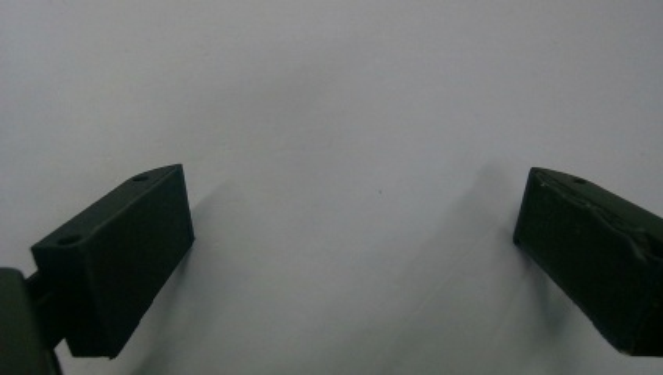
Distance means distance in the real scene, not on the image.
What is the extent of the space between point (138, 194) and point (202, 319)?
0.126 ft

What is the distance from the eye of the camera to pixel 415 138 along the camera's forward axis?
0.368 feet

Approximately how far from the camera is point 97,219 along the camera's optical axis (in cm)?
6.0

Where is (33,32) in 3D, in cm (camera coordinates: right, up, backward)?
(-11.2, 5.9, -12.7)

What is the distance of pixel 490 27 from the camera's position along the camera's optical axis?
0.134 metres

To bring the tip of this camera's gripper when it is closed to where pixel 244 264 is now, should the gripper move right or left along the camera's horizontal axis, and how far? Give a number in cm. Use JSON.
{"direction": "left", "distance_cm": 3.4}

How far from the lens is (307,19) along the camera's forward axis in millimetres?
133

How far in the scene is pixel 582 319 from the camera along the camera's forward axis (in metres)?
0.090

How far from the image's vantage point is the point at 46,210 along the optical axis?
9.9 centimetres

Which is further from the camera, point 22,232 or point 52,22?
point 52,22

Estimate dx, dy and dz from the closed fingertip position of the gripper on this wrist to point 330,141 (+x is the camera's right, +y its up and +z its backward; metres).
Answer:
(-0.010, 0.017, 0.001)

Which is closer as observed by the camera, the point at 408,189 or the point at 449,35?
the point at 408,189

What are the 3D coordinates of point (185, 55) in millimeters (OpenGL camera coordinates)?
(-54, 49, -124)

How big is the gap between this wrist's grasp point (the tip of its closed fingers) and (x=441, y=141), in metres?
0.032

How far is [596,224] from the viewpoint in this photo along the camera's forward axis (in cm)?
6.3

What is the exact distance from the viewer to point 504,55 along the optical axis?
5.06 inches

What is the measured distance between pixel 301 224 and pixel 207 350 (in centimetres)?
4.0

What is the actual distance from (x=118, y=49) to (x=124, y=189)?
0.270 feet

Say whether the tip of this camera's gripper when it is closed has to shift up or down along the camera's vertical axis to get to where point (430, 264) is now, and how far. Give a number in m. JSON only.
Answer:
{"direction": "down", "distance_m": 0.020}

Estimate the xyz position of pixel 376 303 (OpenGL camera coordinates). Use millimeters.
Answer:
(12, -31, -90)

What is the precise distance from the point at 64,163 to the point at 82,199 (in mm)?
15

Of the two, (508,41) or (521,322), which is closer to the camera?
(521,322)

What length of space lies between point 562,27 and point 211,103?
0.457 feet

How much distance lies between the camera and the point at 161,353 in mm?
84
